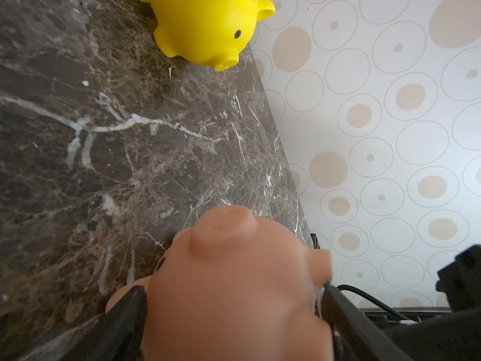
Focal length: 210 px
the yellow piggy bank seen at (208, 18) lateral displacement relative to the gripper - left by 0.8 inches
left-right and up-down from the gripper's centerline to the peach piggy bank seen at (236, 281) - right by 0.1 inches and up by 0.6 inches
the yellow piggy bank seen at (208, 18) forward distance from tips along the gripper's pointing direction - 6.4 inches
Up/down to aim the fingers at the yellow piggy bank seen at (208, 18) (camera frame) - up
